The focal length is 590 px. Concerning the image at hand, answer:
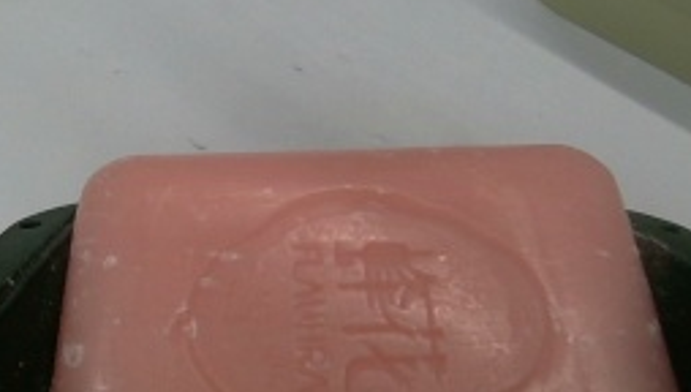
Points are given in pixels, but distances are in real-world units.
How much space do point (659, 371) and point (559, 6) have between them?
91 millimetres

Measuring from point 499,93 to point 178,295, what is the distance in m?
0.09

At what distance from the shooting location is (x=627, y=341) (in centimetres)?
7.0

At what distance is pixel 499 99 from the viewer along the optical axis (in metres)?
0.13

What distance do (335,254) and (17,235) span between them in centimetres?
4.4

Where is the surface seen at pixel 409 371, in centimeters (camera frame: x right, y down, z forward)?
(0.7, 1.9, 6.5)

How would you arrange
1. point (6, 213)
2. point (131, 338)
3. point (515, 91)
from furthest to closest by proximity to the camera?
point (515, 91)
point (6, 213)
point (131, 338)

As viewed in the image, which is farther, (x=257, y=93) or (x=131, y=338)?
(x=257, y=93)

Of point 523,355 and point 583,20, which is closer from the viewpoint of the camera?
point 523,355

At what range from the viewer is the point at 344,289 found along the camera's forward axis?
0.226 ft

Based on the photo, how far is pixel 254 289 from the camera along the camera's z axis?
6.8cm

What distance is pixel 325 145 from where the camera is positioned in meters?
0.12

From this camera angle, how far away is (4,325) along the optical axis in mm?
62

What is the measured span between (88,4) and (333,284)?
99 millimetres

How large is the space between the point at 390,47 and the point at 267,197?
0.07m

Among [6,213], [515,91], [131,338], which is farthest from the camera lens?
[515,91]

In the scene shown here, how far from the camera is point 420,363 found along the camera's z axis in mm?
65

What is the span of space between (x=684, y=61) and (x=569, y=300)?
8.1 cm

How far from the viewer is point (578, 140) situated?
123 millimetres

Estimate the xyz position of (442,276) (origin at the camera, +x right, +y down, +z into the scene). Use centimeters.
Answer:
(1.1, 0.9, 7.0)

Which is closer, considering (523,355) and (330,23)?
(523,355)

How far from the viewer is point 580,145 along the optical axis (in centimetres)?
12.2

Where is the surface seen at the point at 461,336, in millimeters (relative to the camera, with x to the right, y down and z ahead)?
(13, 16, 67)
